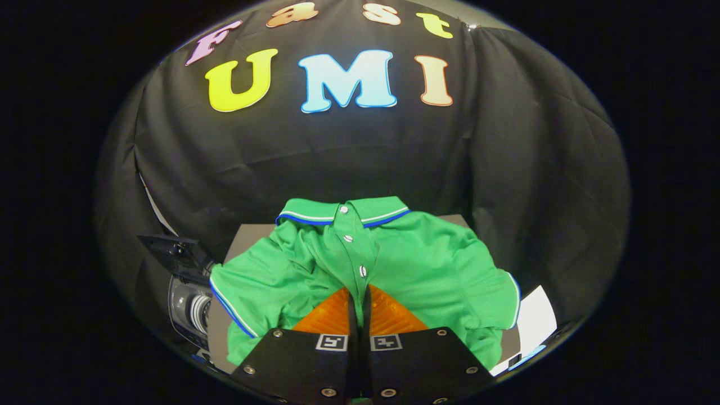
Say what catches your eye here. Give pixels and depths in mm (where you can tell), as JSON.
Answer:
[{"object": "green polo shirt", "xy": [427, 264], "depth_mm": 179}, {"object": "grey table", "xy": [247, 236], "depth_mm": 254}, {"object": "washing machine", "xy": [188, 309]}]

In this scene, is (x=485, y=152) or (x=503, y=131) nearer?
(x=503, y=131)

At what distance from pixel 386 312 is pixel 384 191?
764 millimetres

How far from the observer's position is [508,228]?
662 millimetres

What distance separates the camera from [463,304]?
0.456 ft

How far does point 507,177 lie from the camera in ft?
2.016

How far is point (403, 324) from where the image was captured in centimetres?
8.5

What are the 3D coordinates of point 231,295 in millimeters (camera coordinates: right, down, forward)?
(-146, 108, 141)

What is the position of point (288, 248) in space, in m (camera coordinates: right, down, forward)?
(-0.089, 0.052, 0.200)

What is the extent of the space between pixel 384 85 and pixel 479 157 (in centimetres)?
55.9

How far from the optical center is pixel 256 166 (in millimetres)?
641

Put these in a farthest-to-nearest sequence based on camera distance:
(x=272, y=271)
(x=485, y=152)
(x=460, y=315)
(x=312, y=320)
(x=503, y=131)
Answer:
(x=485, y=152) → (x=503, y=131) → (x=272, y=271) → (x=460, y=315) → (x=312, y=320)

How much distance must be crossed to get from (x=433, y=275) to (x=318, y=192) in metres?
0.682

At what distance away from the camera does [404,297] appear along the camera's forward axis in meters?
0.153

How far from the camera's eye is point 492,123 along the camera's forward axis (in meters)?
0.586

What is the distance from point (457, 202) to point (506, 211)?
0.349 metres

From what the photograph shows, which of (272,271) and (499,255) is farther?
(499,255)

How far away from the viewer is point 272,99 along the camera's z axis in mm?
501
